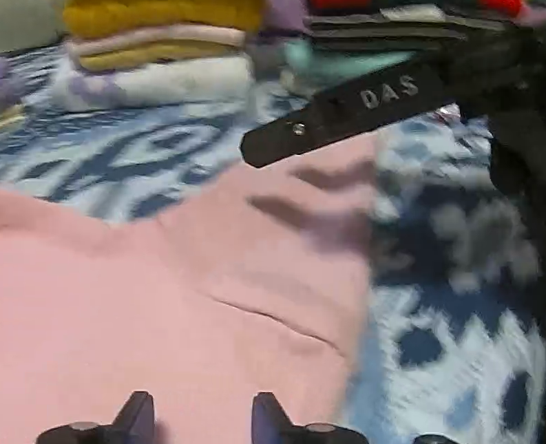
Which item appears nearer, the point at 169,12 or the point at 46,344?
the point at 46,344

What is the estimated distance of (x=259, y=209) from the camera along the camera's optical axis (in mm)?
271

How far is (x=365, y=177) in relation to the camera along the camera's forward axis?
1.008ft

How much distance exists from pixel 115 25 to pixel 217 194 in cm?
25.3

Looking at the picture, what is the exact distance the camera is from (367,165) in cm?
32.0

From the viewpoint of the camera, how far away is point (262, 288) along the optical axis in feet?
0.730

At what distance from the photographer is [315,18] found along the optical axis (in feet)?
1.337

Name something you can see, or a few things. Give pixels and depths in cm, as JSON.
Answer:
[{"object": "blue-and-white patterned bedspread", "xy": [77, 166], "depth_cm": 36.5}, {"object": "pink garment", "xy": [8, 318], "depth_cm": 21.0}]

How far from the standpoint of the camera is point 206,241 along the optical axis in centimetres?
25.2

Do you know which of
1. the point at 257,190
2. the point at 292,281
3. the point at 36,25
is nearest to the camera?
the point at 292,281

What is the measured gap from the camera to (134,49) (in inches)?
18.14

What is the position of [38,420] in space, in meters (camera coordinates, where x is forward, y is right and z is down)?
(0.161, -0.083, 0.071)

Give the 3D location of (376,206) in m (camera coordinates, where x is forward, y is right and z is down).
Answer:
(0.296, 0.060, -0.010)

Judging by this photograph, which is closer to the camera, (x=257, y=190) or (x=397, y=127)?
(x=257, y=190)

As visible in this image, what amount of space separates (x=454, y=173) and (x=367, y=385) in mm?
195

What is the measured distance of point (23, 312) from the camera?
0.214 meters

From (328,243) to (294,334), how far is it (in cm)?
6.4

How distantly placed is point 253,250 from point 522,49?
151mm
